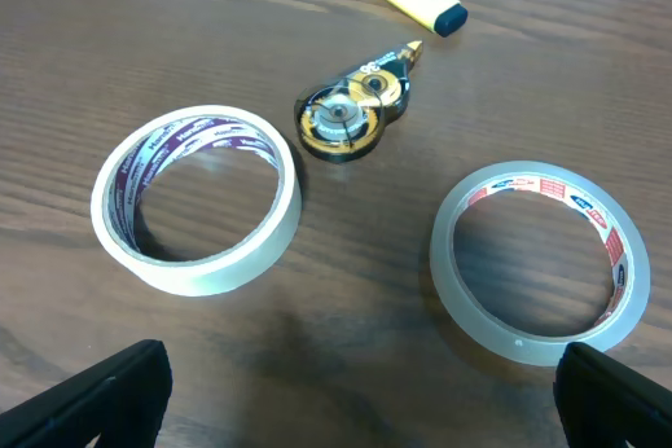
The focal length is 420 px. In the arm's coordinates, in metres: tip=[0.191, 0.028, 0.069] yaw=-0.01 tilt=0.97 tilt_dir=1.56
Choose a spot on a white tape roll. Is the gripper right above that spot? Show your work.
White tape roll: pixel (194, 198)
Where the gripper would land: (357, 401)
Error right in the image ≈ -0.082 m
Error up in the image ≈ 0.093 m
Image right, in the arm's axes = (cos(yaw), sin(yaw)) = (cos(-0.01), sin(-0.01)) = (1.000, -0.010)
Image up, in the arm's axes = (-sin(yaw), cos(yaw)) = (0.010, 1.000)
Move = error right * image right + error up * image up = -0.082 * (1.000, -0.010) + 0.093 * (0.010, 1.000) = (-0.081, 0.094) m
New position = tip + move = (0.191, 0.028) + (-0.081, 0.094) = (0.110, 0.122) m
Length of the move = sqrt((-0.081)^2 + 0.094^2) = 0.124 m
Lined up (within 0.02 m)? 0.124 >= 0.02, so no
